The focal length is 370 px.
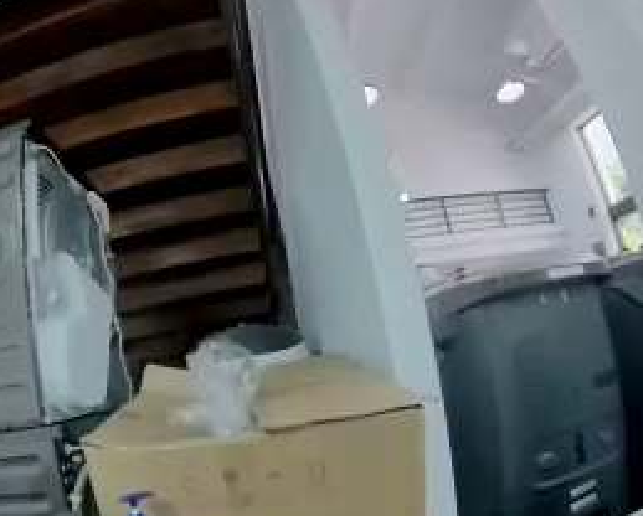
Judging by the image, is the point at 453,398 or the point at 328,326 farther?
the point at 328,326

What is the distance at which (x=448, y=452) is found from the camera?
72.2 cm

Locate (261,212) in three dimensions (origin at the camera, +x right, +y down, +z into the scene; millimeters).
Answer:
(-319, -255, 2051)

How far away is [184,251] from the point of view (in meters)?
2.098

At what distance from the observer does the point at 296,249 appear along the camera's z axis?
2.058 meters

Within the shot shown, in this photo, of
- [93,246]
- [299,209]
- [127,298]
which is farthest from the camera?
[127,298]

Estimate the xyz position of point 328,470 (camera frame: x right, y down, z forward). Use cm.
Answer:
(1.7, 29.1, 46.6)

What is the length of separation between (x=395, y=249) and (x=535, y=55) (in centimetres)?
377.0

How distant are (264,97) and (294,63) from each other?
2.544 feet

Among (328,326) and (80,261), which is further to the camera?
(328,326)

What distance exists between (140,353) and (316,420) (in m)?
2.197

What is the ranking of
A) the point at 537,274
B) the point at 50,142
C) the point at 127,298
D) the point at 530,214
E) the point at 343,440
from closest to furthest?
the point at 343,440, the point at 537,274, the point at 50,142, the point at 127,298, the point at 530,214

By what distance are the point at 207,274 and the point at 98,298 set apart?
1249 millimetres

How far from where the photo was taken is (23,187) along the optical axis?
82.7 cm

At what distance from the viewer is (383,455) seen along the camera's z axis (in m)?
0.479

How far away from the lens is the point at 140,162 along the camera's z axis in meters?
1.750

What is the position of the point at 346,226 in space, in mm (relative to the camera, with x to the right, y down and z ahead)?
(63, -79, 969)

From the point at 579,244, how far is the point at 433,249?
1715 mm

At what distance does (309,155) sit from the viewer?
129.3 cm

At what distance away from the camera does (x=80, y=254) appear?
1046mm

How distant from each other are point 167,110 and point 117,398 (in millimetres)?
1283

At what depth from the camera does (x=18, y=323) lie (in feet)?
2.367

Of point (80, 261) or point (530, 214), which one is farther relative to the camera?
point (530, 214)
